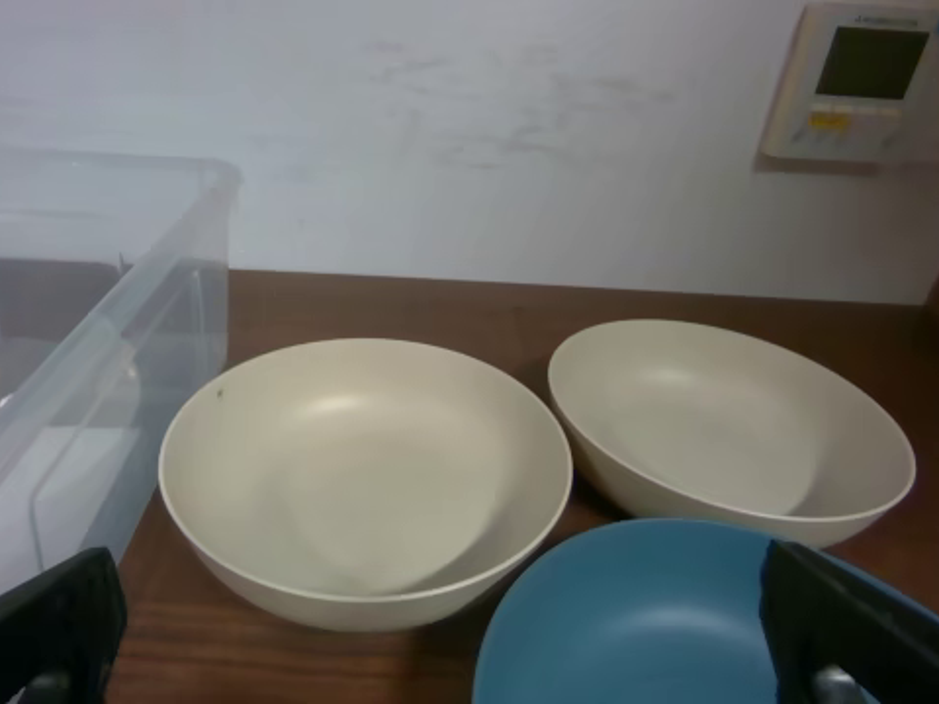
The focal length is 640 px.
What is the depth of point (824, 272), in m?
0.63
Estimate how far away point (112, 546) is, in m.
0.29
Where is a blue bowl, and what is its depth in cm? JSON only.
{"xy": [625, 624], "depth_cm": 27.3}
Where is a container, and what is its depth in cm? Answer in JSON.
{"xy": [16, 270], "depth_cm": 45.1}
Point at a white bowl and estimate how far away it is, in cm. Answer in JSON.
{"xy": [364, 460], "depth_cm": 37.8}
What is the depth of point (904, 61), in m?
0.53
